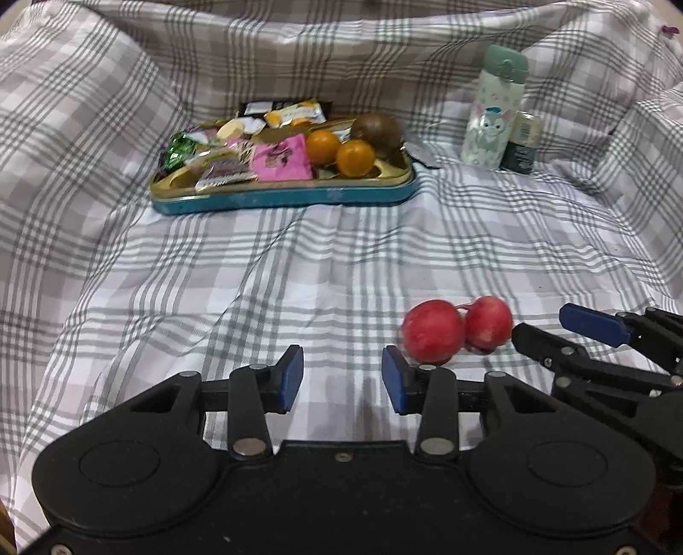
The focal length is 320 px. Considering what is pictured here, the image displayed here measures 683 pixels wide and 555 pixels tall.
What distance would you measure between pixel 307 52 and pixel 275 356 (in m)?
0.365

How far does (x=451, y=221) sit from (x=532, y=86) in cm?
28.6

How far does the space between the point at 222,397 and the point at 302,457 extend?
0.146ft

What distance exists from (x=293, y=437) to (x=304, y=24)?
46.8 cm

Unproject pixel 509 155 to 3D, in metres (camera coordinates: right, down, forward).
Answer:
(0.246, -0.184, 0.404)

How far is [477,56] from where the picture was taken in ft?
1.146

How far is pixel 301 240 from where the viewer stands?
27.2cm

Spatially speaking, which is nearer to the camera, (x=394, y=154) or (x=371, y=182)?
(x=371, y=182)

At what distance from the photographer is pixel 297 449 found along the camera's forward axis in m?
0.060

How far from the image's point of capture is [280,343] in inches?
8.36

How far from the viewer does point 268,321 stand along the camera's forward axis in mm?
222

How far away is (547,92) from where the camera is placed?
1.142ft

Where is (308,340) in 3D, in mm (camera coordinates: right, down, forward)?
(-25, 43, 215)

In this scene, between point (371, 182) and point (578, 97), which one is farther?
point (578, 97)

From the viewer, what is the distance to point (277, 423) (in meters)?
0.174

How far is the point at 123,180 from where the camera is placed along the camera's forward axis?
0.297m

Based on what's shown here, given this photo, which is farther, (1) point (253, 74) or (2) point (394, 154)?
(1) point (253, 74)
